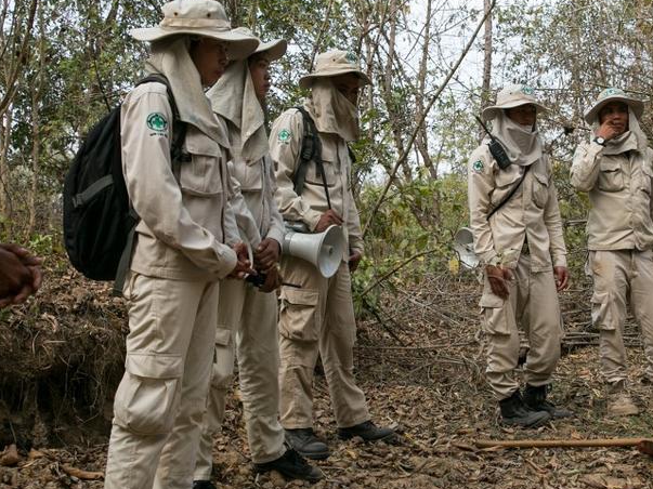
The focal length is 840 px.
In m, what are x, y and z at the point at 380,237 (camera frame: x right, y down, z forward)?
(0.49, -0.06, 7.52)

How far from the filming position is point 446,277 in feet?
27.6

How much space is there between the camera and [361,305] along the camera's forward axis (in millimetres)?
6898

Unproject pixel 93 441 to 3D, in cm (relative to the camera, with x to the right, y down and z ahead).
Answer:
(-130, 111, 485)

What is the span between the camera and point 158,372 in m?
3.15

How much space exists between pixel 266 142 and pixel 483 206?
6.47ft

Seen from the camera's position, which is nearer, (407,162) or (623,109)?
(623,109)

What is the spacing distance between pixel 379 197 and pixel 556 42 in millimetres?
4557

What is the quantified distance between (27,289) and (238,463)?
234 centimetres

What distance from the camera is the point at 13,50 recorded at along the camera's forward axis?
6.53m

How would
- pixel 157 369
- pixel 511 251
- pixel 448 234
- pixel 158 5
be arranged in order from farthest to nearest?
pixel 158 5, pixel 448 234, pixel 511 251, pixel 157 369

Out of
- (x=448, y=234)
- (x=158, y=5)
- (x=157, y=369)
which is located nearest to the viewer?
(x=157, y=369)

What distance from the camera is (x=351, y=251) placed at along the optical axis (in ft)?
17.5

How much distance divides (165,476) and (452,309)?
184 inches

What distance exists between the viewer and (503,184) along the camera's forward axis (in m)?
5.80

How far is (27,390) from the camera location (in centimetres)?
472

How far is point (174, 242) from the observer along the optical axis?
10.2 feet

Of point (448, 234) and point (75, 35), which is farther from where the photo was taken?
point (75, 35)

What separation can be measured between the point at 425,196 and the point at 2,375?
3776mm

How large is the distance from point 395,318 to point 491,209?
2.11 meters

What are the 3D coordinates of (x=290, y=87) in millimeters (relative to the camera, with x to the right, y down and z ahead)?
(-391, -1746, 9319)

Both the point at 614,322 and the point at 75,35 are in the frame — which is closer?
the point at 614,322

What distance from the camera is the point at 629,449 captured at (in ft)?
16.8
